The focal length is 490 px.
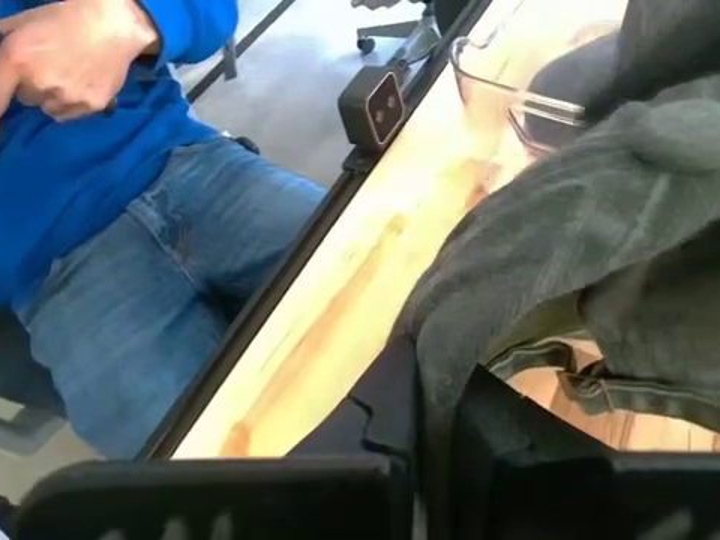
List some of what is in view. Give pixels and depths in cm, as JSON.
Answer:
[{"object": "back strap", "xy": [639, 393], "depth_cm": 11.6}]

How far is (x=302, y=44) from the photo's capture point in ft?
6.749

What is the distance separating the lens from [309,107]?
180.0 cm

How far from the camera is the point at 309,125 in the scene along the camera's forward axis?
1.743m

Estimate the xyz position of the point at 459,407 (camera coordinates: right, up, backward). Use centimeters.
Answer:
(1.5, -2.1, -7.4)

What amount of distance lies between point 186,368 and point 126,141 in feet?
1.006

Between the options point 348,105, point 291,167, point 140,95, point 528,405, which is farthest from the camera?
point 291,167

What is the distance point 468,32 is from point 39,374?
70.7 centimetres

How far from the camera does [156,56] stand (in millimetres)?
520

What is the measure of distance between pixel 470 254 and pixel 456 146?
11.99 inches

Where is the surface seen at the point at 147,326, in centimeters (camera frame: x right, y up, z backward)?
(-24.4, -6.5, -56.7)

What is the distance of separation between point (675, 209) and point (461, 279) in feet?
0.121

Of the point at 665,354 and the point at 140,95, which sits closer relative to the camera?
the point at 665,354

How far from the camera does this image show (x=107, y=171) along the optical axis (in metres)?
0.617

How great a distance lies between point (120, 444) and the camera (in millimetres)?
514

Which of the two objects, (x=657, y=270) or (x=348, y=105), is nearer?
(x=657, y=270)

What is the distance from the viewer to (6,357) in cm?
71.1

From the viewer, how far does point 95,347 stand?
56.2cm
